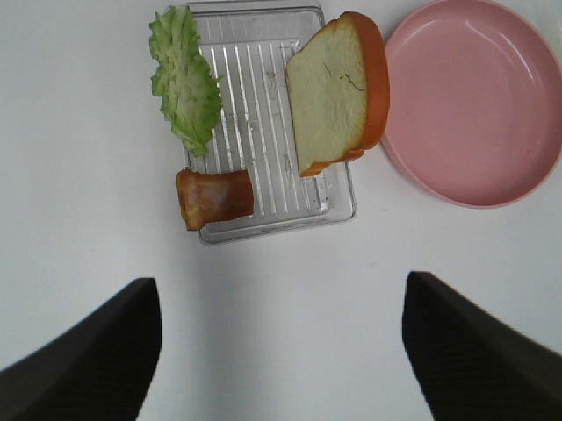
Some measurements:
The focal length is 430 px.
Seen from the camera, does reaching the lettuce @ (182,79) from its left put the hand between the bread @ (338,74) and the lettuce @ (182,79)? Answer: No.
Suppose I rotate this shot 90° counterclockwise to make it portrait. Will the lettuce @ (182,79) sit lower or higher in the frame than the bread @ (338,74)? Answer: Lower.
